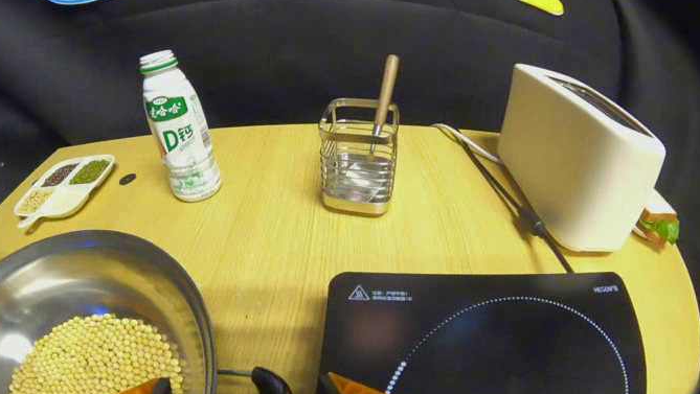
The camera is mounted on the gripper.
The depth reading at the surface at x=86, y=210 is thirty-seven centimetres.
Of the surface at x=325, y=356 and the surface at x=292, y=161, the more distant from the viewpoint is the surface at x=292, y=161.
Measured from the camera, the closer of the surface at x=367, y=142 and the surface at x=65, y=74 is the surface at x=367, y=142.
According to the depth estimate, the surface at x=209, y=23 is fifty-two centimetres from the camera.
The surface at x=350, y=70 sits sixty-one centimetres from the camera.
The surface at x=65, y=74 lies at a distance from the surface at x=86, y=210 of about forty centimetres.
